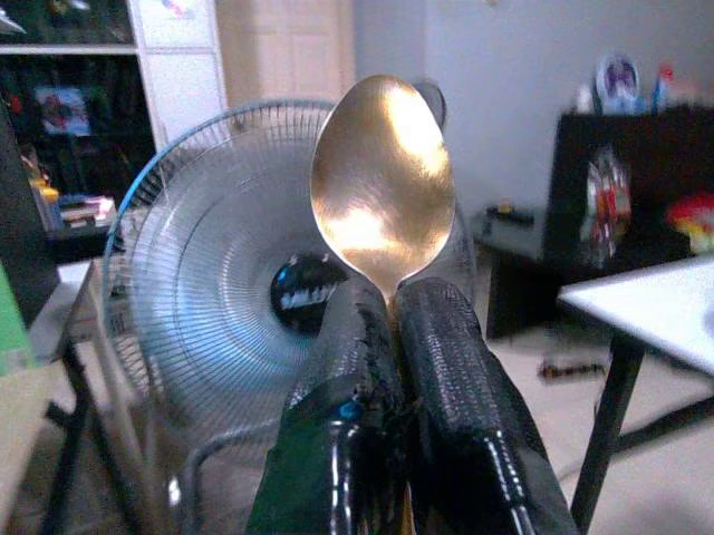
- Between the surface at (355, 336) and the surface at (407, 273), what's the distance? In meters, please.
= 0.05
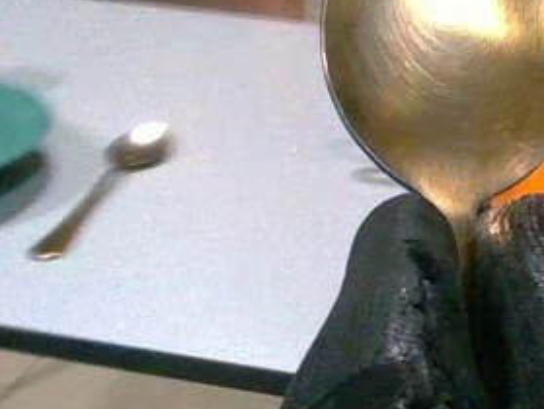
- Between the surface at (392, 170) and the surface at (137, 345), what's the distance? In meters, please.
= 0.31
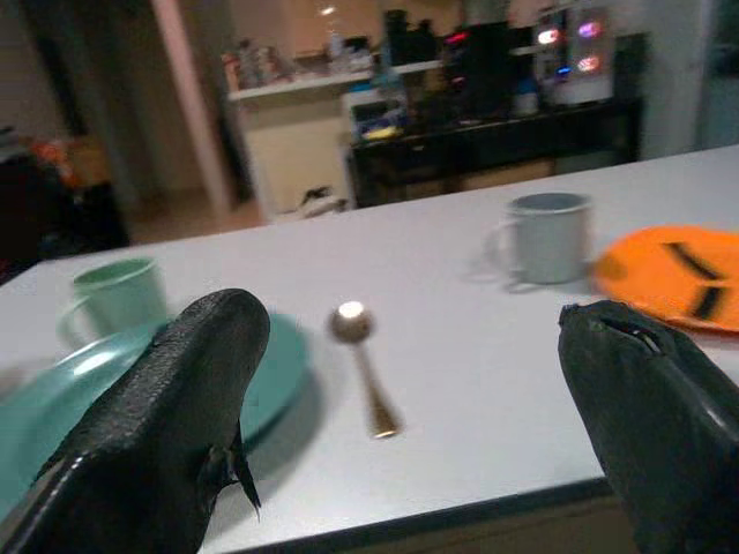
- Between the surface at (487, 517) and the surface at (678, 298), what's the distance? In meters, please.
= 0.28
